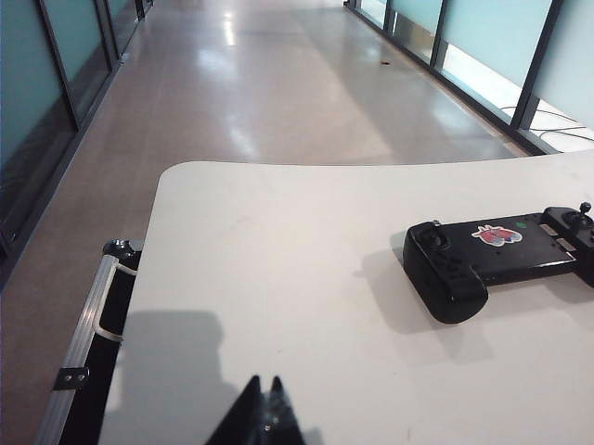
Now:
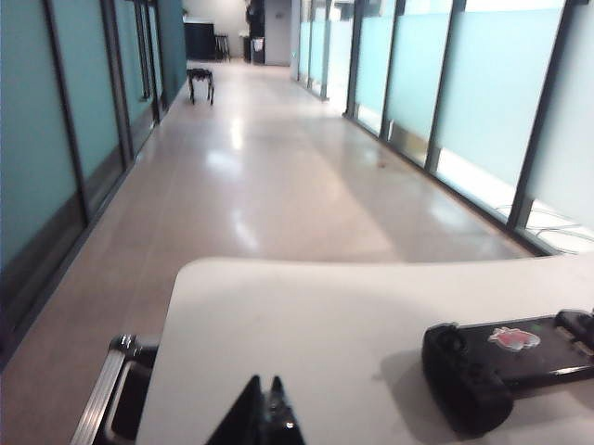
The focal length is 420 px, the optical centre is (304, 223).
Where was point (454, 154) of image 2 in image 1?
[460, 50]
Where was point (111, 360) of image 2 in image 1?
[106, 264]
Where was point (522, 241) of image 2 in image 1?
[524, 143]
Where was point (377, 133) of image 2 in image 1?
[381, 25]
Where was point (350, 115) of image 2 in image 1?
[352, 4]
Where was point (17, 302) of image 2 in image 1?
[15, 210]
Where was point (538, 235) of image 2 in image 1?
[541, 137]
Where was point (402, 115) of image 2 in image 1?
[408, 4]
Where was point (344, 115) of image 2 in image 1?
[346, 4]
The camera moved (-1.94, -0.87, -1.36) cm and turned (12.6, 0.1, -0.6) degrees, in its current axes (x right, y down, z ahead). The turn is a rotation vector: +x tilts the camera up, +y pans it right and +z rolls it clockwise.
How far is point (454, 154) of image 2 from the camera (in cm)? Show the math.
Match in image 1: (460, 50)
Lens distortion: small
Without the rotation = (460, 50) rotated by (-12.6, -0.1, 0.6) degrees = (451, 152)
Shift in x = 451 - 454 = -3 px, too small to triangulate
Depth by eye ≈ 315.2 cm
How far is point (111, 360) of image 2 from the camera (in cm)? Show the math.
Match in image 1: (106, 264)
Lens distortion: small
Without the rotation = (106, 264) rotated by (-12.6, -0.1, 0.6) degrees = (95, 359)
Shift in x = 95 - 111 = -16 px
Pixels from centre = 95 - 304 = -209 px
Depth = (focal length * move right - pixels from centre * move ahead) / shift = (420 * (-1.94) - (-209) * (-1.36)) / (-16) = (-814.8 - 284.24) / (-16) = -1099.04 / (-16) = 68.7 cm
